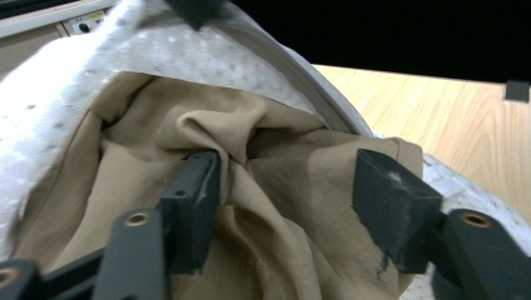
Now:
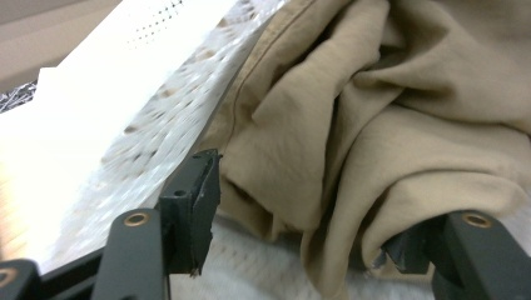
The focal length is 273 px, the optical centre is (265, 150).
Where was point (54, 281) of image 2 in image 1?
on the gripper
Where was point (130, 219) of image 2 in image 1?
on the gripper
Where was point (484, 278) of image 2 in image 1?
on the gripper
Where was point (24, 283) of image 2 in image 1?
on the gripper
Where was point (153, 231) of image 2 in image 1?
on the gripper
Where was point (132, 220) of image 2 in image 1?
on the gripper
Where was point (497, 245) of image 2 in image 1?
on the gripper
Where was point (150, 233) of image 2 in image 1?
on the gripper
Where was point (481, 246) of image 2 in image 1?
on the gripper
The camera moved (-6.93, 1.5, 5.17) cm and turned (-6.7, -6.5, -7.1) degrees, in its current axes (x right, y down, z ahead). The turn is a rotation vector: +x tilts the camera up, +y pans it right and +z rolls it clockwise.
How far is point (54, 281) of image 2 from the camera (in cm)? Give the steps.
Match in image 1: it moves with the camera, so can't triangulate
Depth by eye ≈ 6.1 cm
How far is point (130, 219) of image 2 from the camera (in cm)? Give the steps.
Match in image 1: it moves with the camera, so can't triangulate
Depth by eye ≈ 7.0 cm
